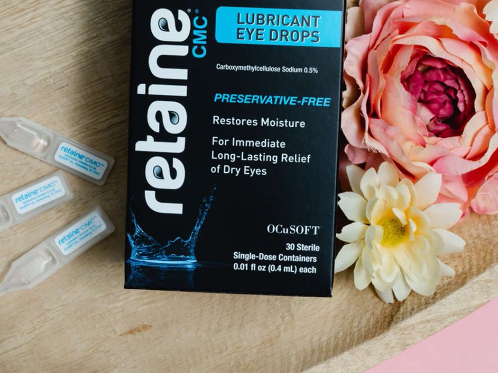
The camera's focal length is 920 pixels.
<question>Depth to the surface at [62, 202], please.</question>
<answer>The surface at [62, 202] sits about 12.3 inches away.</answer>
<question>how about the white daisy flower @ [396, 232], is it farther than 20 inches from the camera
Answer yes or no.</question>
<answer>No</answer>
<question>Checking: how far is the ocusoft retaine cmc box @ [233, 120] from my camera right now?</question>
<answer>Estimated at 11.3 inches.</answer>
<question>Work out how far the ocusoft retaine cmc box @ [233, 120] is from the surface at [48, 66].</question>
<answer>Looks like 2.7 inches.</answer>
<question>Need depth of the surface at [466, 93] from the camera.</question>
<answer>11.5 inches, roughly.</answer>
<question>How far from the camera would you say the surface at [48, 66] is?</question>
<answer>Depth: 12.2 inches.</answer>
<question>What's the depth of the surface at [137, 314] in this frame?</question>
<answer>Looks like 12.4 inches.</answer>
